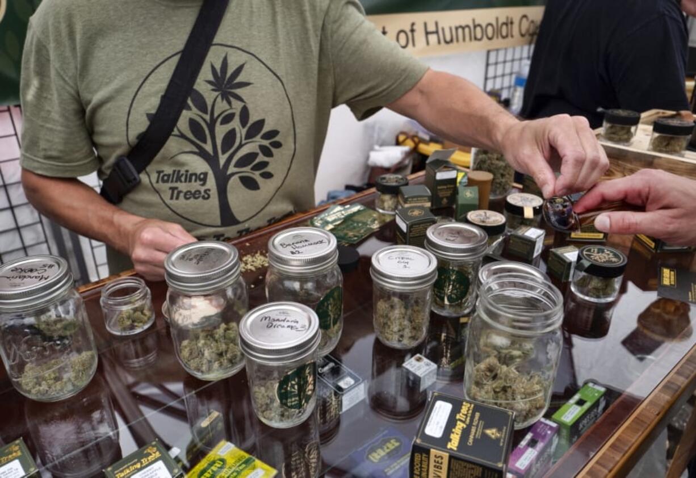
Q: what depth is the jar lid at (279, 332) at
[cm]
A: 67cm.
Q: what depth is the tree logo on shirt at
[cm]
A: 111cm.
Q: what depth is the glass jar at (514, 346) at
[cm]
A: 69cm.
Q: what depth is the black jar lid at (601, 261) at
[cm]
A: 89cm.
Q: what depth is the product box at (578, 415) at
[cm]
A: 72cm.
